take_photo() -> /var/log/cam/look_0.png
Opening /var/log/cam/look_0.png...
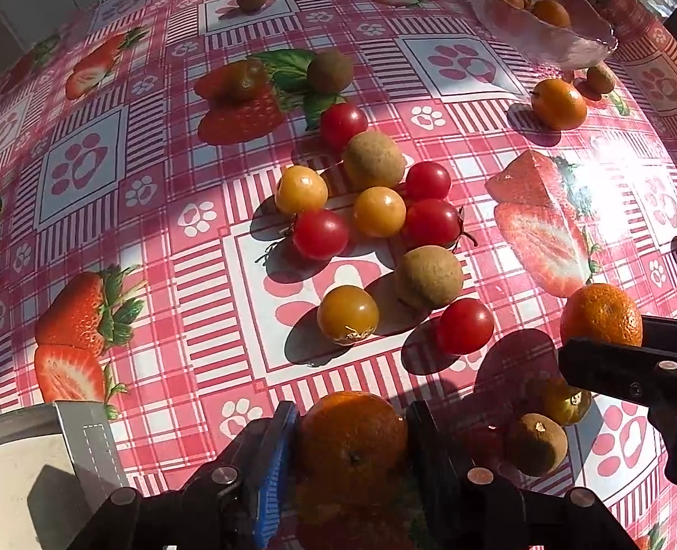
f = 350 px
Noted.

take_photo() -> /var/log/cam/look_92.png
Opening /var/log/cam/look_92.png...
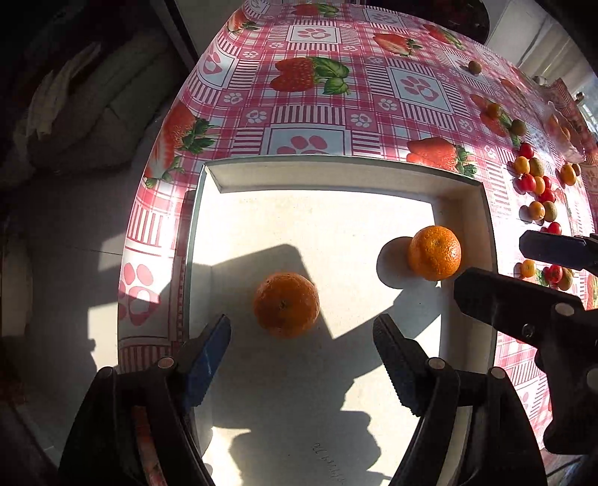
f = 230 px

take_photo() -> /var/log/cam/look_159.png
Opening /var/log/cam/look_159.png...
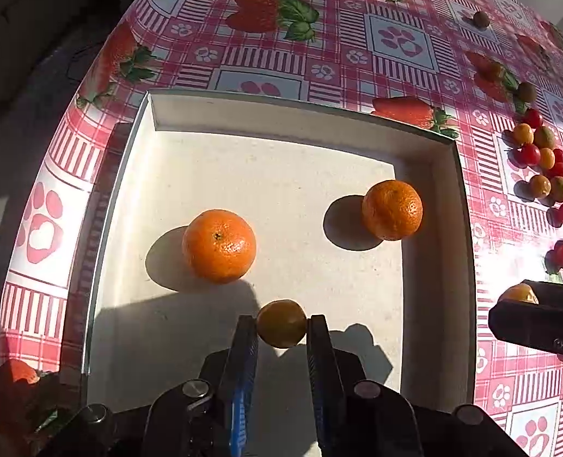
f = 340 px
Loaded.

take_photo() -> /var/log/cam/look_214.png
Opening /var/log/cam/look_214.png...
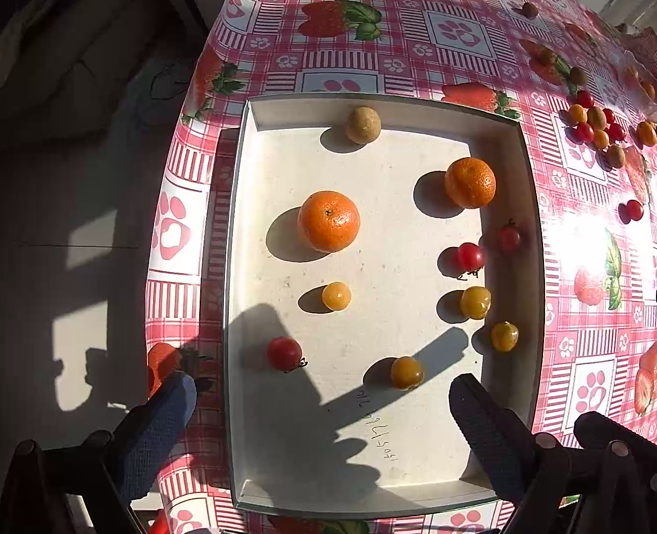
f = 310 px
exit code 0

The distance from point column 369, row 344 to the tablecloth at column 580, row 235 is 23 cm.
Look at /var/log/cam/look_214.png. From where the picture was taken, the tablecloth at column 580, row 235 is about 21 cm away.
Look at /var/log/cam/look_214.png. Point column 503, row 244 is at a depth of 20 cm.
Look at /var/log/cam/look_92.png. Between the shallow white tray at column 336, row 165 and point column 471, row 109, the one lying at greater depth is point column 471, row 109.
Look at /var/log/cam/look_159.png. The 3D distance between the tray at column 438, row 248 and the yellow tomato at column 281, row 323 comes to 15 cm.
